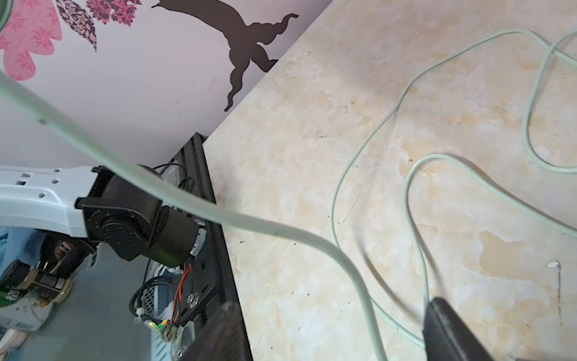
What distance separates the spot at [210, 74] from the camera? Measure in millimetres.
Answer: 722 millimetres from the camera.
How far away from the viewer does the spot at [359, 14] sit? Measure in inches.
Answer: Estimated at 21.4 inches.
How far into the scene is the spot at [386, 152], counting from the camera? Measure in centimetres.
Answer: About 35.3 centimetres.
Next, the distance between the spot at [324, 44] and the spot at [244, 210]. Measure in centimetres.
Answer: Roughly 30.1 centimetres in a straight line.
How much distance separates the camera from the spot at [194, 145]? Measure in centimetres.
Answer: Maybe 73.8 centimetres.
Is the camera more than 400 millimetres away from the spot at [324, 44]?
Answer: yes
